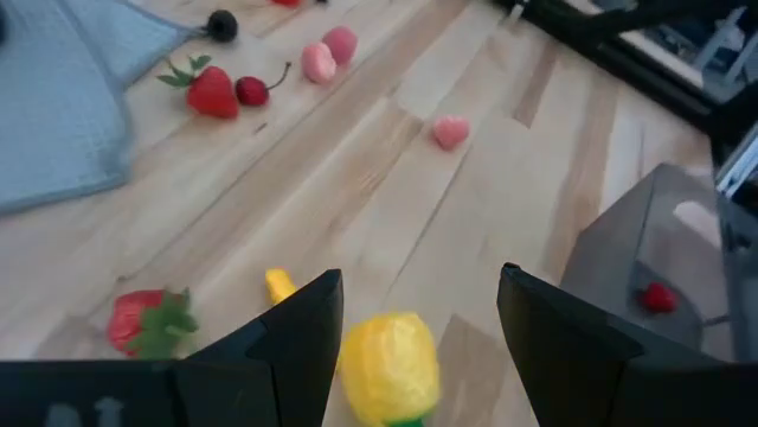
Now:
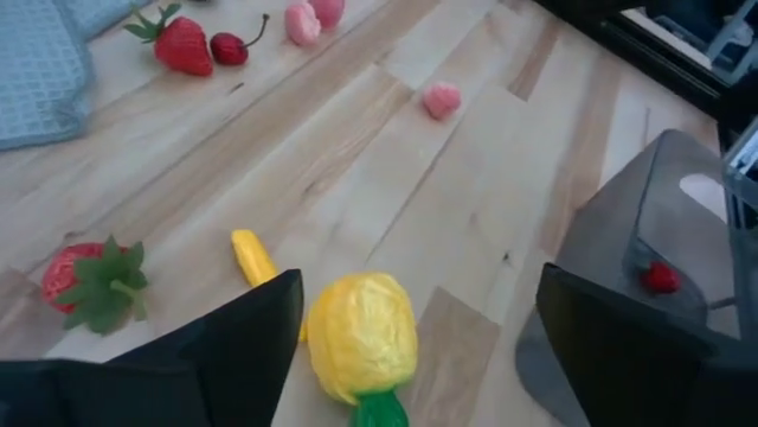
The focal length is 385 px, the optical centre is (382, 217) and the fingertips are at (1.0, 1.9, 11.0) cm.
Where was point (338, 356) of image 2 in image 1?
[372, 390]
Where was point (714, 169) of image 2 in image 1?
[707, 198]
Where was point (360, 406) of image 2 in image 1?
out of view
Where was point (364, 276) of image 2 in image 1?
[393, 317]
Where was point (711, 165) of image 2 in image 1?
[703, 194]
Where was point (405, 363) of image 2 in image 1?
[431, 394]
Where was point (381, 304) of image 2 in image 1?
[409, 342]
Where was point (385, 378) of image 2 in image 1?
[414, 409]
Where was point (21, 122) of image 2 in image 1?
[73, 174]
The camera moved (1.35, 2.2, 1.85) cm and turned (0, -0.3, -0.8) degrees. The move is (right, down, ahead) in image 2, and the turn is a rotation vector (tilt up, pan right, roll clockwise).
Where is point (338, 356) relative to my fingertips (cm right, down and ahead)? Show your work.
Match in image 1: (372, 390)
Lens distortion: small
Corrected for the turn = (372, 390) rotated by (0, 0.3, 0.8) degrees = (372, 390)
Parallax in x = 372 − 338 = 34 px
Pixels from centre = 372 − 382 = -10 px
Depth = (focal length × move right − pixels from centre × move ahead) / parallax = (385 × 1.35 − (-10) × 1.85) / 34 = (519.75 − (-18.5)) / 34 = 538.25 / 34 = 15.8 cm
Right of the camera = (x − centre x) × depth / focal length = (338 − 382) × 15.8 / 385 = -1.8 cm
Down from the camera = (y − centre y) × depth / focal length = (356 − 217) × 15.8 / 385 = 5.7 cm
From the fingertips = (right, down, depth) − fingertips = (-1.8, 5.7, 15.8) − (1.0, 1.9, 11.0) = (-2.8, 3.8, 4.8) cm
Would closing now pinch that exact spot? no
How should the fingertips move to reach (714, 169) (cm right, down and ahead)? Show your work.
Match in image 1: (707, 198)
Lens distortion: small
Corrected for the turn = (707, 198) rotated by (0, 0.3, 0.8) degrees = (711, 202)
Parallax in y = 202 − 169 = 33 px
Pixels from centre = 202 − 217 = -15 px
Depth = (focal length × move down − pixels from centre × move ahead) / parallax = (385 × 2.2 − (-15) × 1.85) / 33 = (847 − (-27.75)) / 33 = 874.75 / 33 = 26.5 cm
Right of the camera ≈ 23.2 cm
Down from the camera ≈ -3.4 cm
From the fingertips = (right, down, depth) − fingertips = (23.2, -3.4, 26.5) − (1.0, 1.9, 11.0) = (22.2, -5.3, 15.5) cm
Would closing now pinch that exact spot? no
